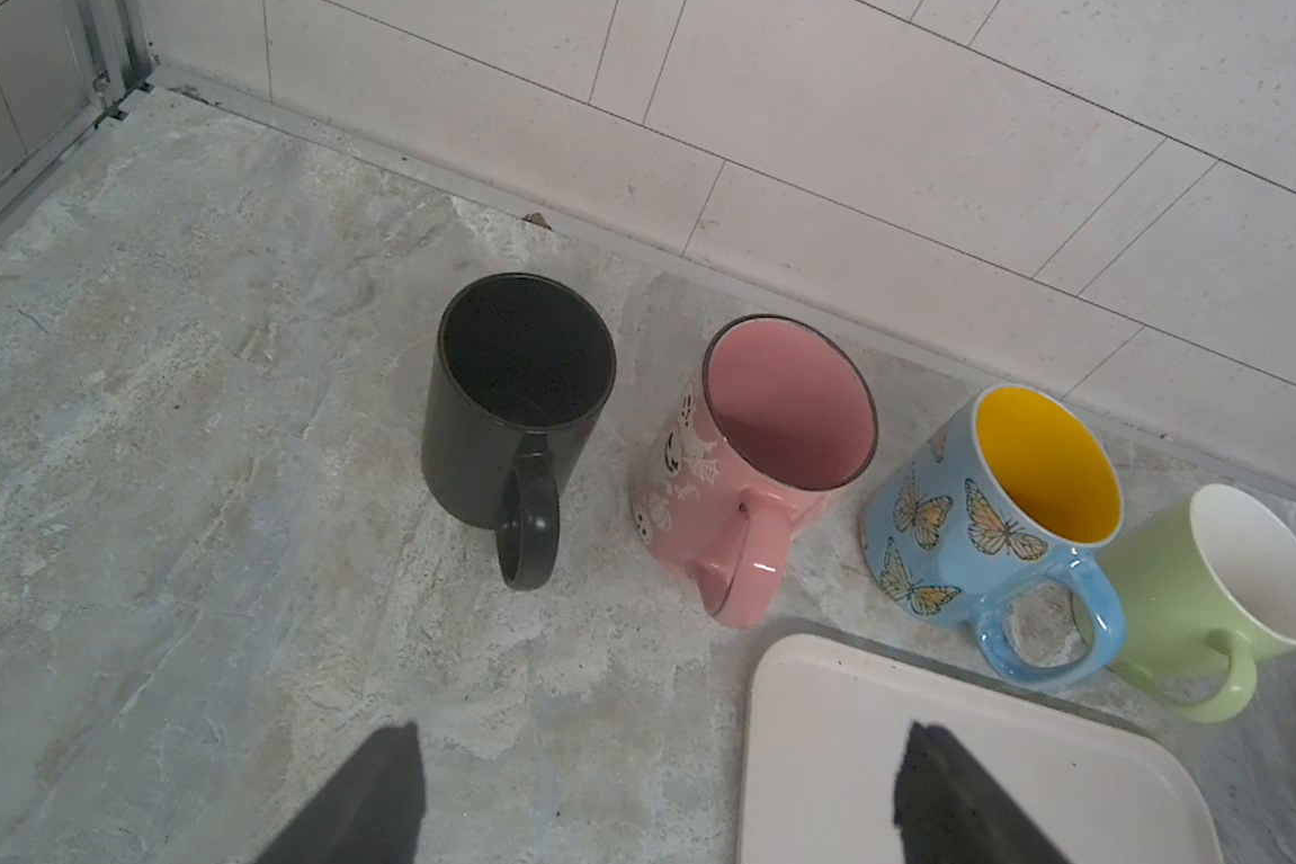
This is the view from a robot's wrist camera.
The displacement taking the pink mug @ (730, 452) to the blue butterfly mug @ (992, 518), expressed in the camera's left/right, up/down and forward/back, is 5.1 inches to the right, 1.4 inches down and 1.8 inches forward.
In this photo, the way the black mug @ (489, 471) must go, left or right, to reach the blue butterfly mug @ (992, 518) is right.
